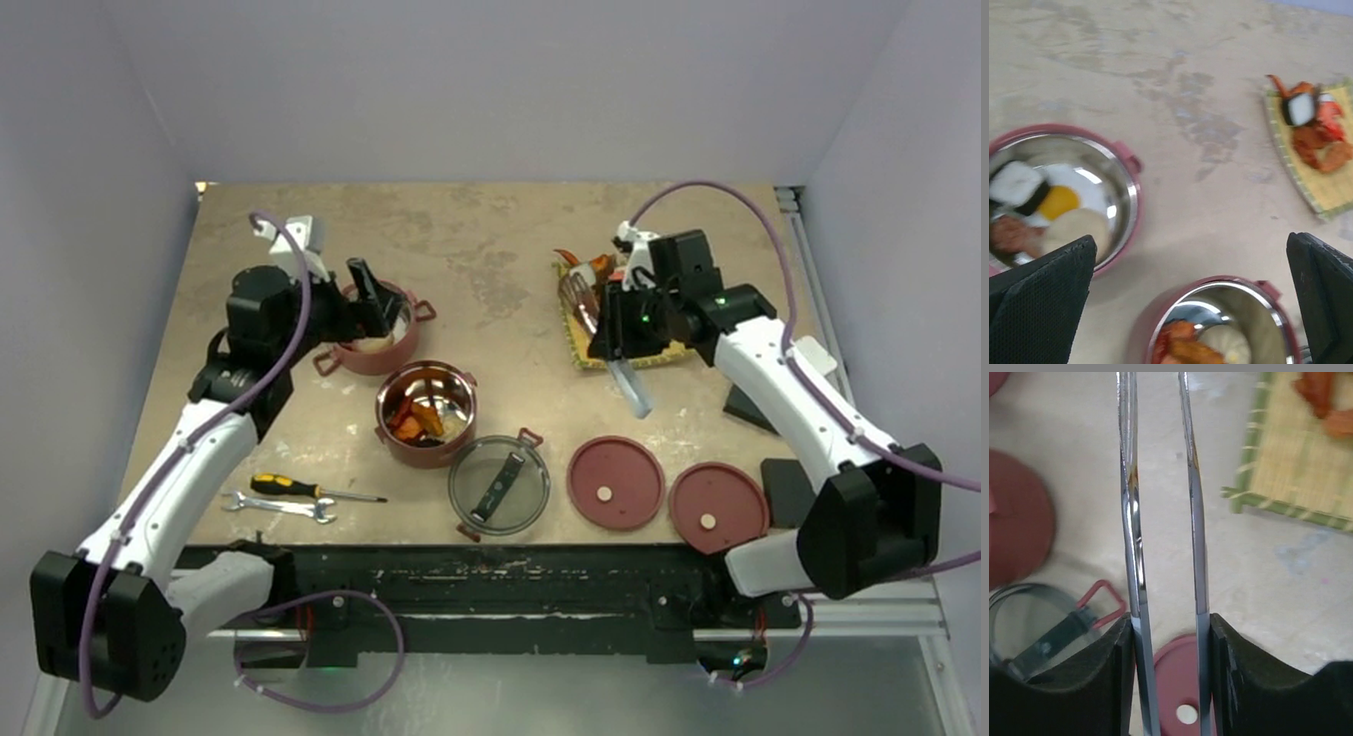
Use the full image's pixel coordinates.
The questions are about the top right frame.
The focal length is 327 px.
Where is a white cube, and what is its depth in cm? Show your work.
Pixel: (1014, 182)
Endpoints: (999, 202), (1028, 166)
Size in the image = √((1028 − 999)² + (202 − 166)²) = 46 px
Actual size ≈ 4.0 cm
Depth = focal length × actual size ÷ size in the image = 327 × 4.0 ÷ 46 = 28.4 cm
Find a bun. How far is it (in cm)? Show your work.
Pixel: (1077, 227)
Endpoints: (1046, 228), (1109, 236)
Size in the image = √((1109 − 1046)² + (236 − 228)²) = 64 px
Actual size ≈ 5.4 cm
Depth = focal length × actual size ÷ size in the image = 327 × 5.4 ÷ 64 = 27.6 cm
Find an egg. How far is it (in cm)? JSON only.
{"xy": [1059, 201], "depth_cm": 32.1}
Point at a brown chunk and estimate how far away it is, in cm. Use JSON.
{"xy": [1009, 234], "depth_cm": 28.8}
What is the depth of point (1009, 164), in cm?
29.9
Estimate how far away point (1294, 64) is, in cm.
58.7
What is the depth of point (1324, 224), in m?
0.488
